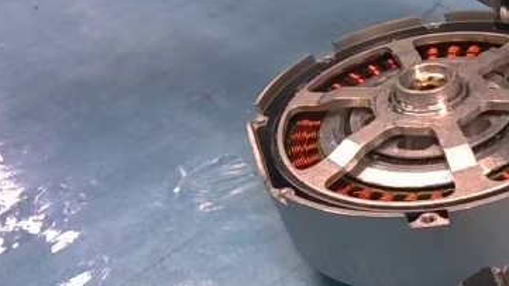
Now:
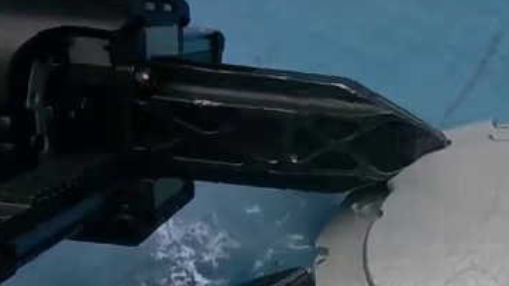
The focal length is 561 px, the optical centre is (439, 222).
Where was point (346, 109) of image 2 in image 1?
moved
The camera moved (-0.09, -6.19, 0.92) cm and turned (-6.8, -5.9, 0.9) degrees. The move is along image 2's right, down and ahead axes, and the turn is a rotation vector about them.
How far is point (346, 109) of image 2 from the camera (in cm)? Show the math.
In image 1: it moved, so can't triangulate
Depth by eye ≈ 12.8 cm
